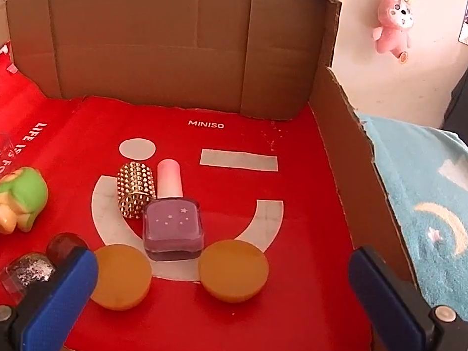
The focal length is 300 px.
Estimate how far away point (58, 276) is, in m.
0.08
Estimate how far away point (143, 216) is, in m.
0.19
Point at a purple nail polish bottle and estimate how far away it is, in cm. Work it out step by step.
Location: (172, 220)
Endpoints: (145, 210), (198, 210)
Apparent size = 198 - 145 = 53 px
Real size ≈ 3.2 cm
Distance from the camera = focal length · real size / apparent size = 300 · 3.2 / 53 = 18.1 cm
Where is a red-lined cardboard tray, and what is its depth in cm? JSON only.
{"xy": [311, 304], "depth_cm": 14.9}
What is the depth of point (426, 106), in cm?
108.4
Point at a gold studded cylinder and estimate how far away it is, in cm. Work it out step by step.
Location: (136, 190)
Endpoints: (132, 161), (139, 219)
Apparent size = √((139 - 132)² + (219 - 161)²) = 58 px
Real size ≈ 3.9 cm
Distance from the camera = focal length · real size / apparent size = 300 · 3.9 / 58 = 20.2 cm
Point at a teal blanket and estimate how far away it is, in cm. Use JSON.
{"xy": [460, 264], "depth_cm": 17.5}
